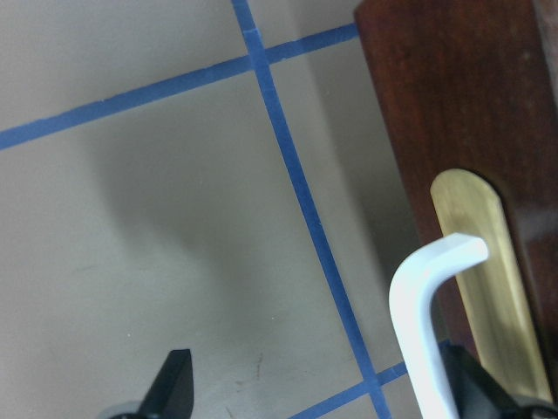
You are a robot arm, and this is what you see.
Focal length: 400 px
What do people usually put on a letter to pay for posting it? A postage stamp
how far between the white handle located at <427, 324> and the spot at <178, 141> 7.1 in
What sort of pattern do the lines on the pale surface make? The lines cross each other to form a grid of large squares.
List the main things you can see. Lined pale surface, dark brown panel, brass-coloured plate, curved white piece, black gripper tips
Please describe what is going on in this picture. A wrist or hand-held camera looks at a pale surface marked with blue lines. On the right is a dark brown panel with a brass-coloured plate and a curved white piece that looks like a handle. Black gripper tips show at the bottom edge, with one close to the white piece.
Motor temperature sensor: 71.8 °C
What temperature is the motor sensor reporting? The motor sensor is reporting 71.8 °C.
